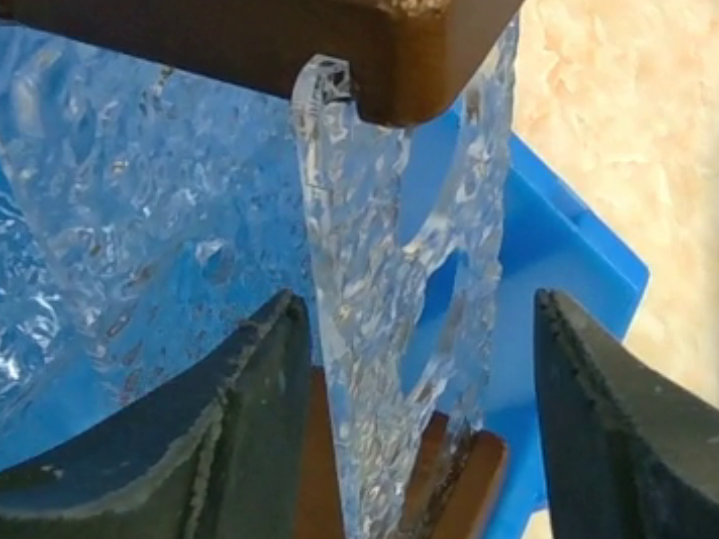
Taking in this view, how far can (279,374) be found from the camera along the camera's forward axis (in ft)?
0.383

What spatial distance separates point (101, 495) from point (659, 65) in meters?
0.481

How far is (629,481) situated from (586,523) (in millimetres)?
16

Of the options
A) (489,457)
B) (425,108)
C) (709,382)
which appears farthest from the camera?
(709,382)

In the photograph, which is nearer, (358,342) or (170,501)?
(170,501)

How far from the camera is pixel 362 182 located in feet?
0.384

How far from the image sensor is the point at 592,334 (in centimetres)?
11.9

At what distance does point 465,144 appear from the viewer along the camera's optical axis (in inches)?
5.97

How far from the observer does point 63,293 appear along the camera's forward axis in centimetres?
16.2

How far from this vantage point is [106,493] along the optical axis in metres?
0.071

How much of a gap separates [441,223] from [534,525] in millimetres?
207

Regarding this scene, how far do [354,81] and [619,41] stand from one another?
16.41 inches

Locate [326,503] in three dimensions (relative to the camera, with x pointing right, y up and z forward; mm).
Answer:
(-9, -65, 250)

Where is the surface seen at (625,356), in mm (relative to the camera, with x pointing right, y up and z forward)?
(34, -11, 110)

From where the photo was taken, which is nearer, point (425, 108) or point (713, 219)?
point (425, 108)

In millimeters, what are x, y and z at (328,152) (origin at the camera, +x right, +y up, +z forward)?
(-4, 14, 105)

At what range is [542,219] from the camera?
8.84 inches

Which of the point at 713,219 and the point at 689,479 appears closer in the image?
the point at 689,479

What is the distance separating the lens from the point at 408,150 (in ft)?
0.428

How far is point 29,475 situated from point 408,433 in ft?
0.373

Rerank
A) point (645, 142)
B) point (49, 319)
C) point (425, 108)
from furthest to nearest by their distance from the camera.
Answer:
point (645, 142)
point (49, 319)
point (425, 108)

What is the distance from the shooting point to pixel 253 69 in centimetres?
10.4
